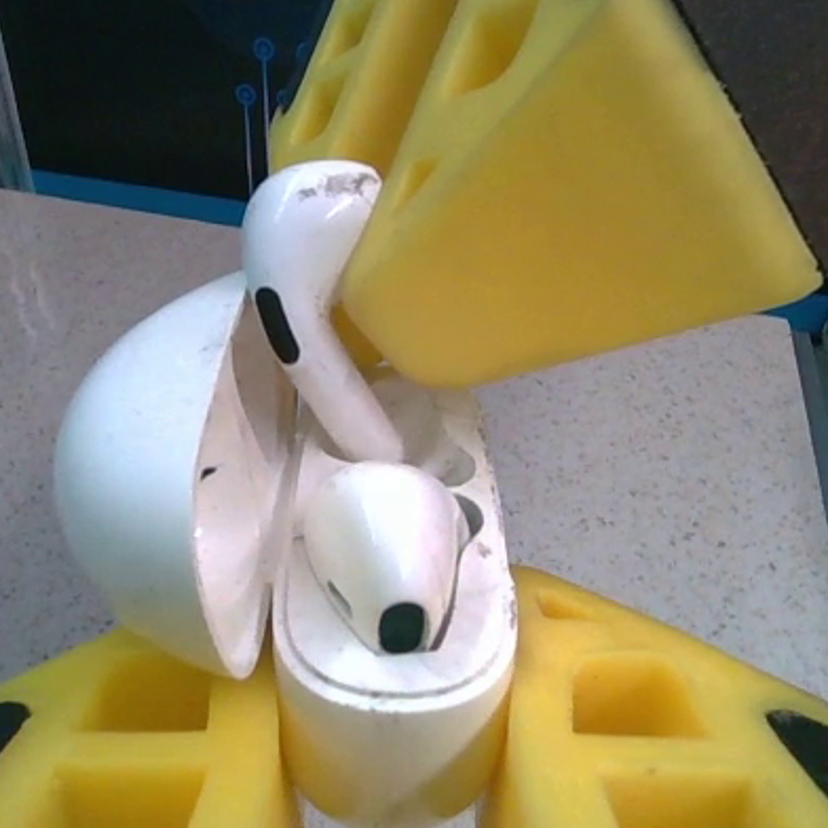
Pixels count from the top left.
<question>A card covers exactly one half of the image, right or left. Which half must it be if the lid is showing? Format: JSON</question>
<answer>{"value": "right"}</answer>
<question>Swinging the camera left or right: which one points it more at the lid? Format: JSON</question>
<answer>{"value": "left"}</answer>
